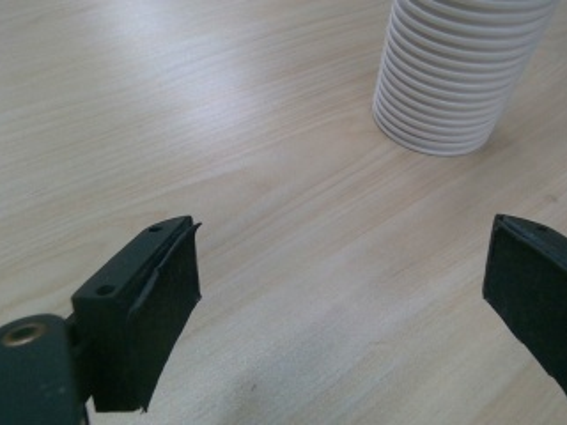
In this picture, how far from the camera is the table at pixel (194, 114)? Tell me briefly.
The table at pixel (194, 114) appears at a camera distance of 235 millimeters.
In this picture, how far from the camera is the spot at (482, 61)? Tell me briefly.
The spot at (482, 61) appears at a camera distance of 165 millimeters.
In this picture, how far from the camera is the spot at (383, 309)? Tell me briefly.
The spot at (383, 309) appears at a camera distance of 157 millimeters.
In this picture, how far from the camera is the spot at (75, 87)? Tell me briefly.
The spot at (75, 87) appears at a camera distance of 252 millimeters.
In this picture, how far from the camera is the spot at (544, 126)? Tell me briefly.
The spot at (544, 126) appears at a camera distance of 226 millimeters.
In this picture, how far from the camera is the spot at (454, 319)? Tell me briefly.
The spot at (454, 319) appears at a camera distance of 153 millimeters.
